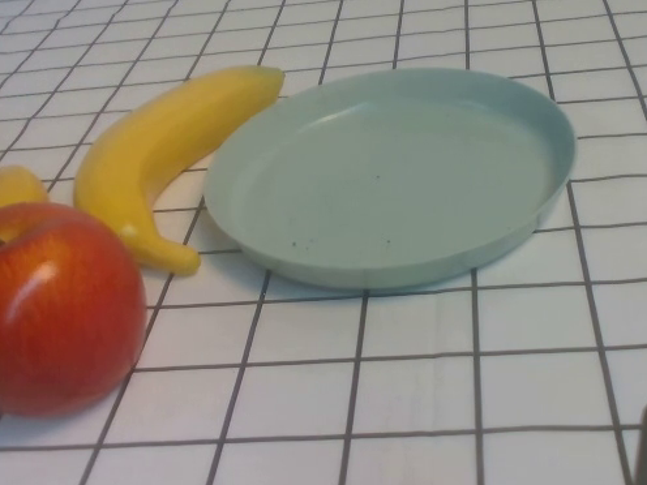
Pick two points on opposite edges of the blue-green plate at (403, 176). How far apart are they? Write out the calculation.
Actual size ≈ 18.1 cm
Edges: (205, 200), (573, 159)
Apparent size = sqrt((573 - 205)^2 + (200 - 159)^2) = 370 px
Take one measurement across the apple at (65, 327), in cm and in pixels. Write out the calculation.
Actual size ≈ 8.1 cm
Edges: (65, 206), (65, 412)
Apparent size = 412 - 206 = 206 px
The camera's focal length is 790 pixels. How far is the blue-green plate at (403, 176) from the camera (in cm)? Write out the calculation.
Depth = focal length * actual size / apparent size = 790 * 18.1 / 370 = 38.6 cm
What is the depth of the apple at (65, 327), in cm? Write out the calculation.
Depth = focal length * actual size / apparent size = 790 * 8.1 / 206 = 31.1 cm
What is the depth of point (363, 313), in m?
0.341
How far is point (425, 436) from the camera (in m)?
0.286
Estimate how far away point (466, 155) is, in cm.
41.6
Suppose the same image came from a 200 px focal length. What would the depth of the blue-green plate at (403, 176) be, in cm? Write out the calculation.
Depth = focal length * actual size / apparent size = 200 * 18.1 / 370 = 9.8 cm
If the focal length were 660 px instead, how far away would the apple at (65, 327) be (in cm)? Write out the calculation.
Depth = focal length * actual size / apparent size = 660 * 8.1 / 206 = 26.0 cm
